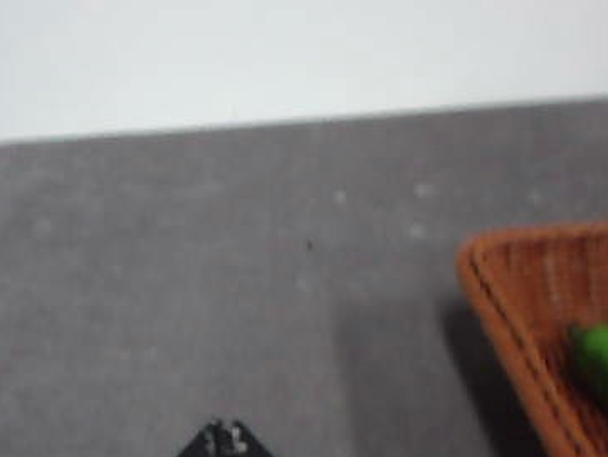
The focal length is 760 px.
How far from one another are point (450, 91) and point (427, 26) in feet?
0.227

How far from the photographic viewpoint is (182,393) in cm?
39.2

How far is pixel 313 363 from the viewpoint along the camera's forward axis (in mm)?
413

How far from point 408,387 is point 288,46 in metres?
0.449

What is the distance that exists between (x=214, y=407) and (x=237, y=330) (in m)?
0.072

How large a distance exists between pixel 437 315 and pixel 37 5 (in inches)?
19.57

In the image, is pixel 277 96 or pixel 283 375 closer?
pixel 283 375

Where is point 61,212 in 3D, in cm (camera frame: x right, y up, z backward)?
(-19.8, 1.4, -61.0)

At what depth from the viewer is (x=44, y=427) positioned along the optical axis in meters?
0.371

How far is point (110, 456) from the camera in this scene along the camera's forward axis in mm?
350

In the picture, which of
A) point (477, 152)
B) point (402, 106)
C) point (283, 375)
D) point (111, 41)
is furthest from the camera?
point (402, 106)

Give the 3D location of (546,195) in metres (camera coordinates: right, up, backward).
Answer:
(0.177, 0.023, -0.590)

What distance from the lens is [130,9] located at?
0.728 metres

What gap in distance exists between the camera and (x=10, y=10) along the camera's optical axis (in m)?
0.718

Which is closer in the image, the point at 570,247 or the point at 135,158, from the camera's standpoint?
the point at 570,247

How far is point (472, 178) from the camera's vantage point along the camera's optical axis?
24.69 inches

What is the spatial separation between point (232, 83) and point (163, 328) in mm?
375

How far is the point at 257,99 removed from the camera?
77.4 centimetres

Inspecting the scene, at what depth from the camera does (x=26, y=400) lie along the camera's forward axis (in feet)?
1.283

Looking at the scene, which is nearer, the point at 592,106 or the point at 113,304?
the point at 113,304

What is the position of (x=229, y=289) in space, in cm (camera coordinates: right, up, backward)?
(-4.8, -3.9, -48.7)

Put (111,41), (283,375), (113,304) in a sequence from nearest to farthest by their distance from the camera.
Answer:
(283,375) < (113,304) < (111,41)

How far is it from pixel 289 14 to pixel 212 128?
13.2cm
